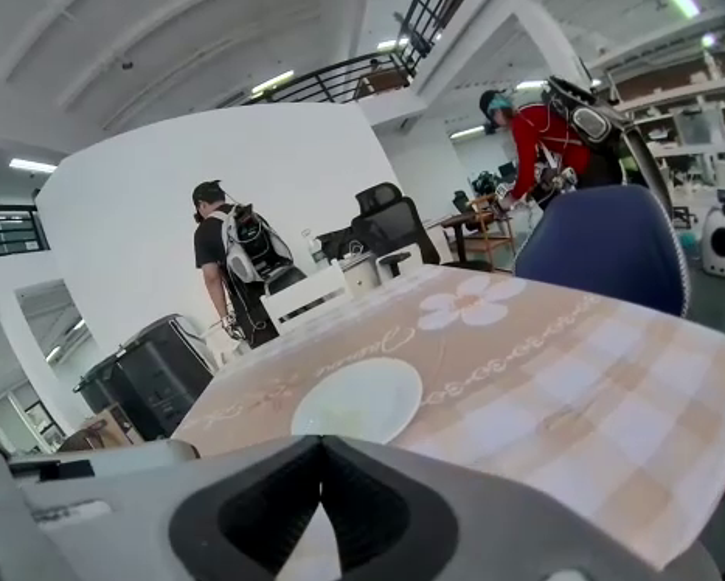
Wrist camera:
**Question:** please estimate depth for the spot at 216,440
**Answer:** 0.250 meters

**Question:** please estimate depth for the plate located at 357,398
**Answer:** 0.241 meters

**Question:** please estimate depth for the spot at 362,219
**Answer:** 1.537 meters

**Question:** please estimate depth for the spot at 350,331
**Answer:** 0.445 meters

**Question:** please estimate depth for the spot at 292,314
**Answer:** 0.912 meters

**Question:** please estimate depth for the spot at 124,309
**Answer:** 1.634 meters

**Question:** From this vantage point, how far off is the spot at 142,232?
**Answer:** 1.613 meters

